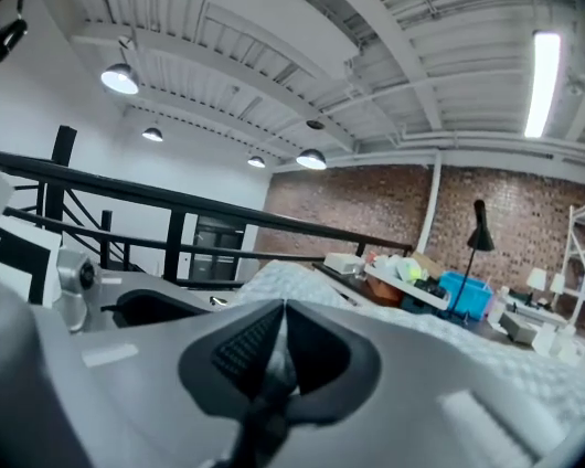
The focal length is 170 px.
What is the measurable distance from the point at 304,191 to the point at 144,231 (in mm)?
5113

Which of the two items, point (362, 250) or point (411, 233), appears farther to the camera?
point (411, 233)

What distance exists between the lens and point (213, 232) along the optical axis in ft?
20.957

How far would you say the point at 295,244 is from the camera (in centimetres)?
473.7

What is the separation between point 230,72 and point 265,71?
53.9 cm

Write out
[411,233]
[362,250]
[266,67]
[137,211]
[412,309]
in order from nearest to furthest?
1. [412,309]
2. [362,250]
3. [266,67]
4. [411,233]
5. [137,211]

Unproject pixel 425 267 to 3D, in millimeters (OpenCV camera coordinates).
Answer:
(813, 218, 873)

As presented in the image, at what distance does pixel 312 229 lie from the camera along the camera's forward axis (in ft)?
3.373

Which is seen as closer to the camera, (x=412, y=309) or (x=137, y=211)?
(x=412, y=309)

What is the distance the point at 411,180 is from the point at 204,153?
5771 mm

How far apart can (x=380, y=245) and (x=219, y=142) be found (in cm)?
572.7

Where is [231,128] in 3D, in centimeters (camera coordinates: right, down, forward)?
(-154.1, -265.0, 357.9)

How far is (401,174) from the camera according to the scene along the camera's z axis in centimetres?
259.4

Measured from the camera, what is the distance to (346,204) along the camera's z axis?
11.587ft

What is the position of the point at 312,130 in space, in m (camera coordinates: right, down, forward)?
(0.495, -2.395, 3.462)

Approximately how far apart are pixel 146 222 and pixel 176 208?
5.297 m

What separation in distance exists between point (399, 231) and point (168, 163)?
250.59 inches

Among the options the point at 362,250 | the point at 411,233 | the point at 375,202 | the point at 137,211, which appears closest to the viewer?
the point at 362,250

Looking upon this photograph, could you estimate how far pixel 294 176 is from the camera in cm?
528.7

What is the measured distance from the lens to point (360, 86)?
1.529m

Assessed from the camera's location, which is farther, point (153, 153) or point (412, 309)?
point (153, 153)

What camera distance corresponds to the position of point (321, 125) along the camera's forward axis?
7.342ft

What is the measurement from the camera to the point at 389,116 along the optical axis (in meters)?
1.999
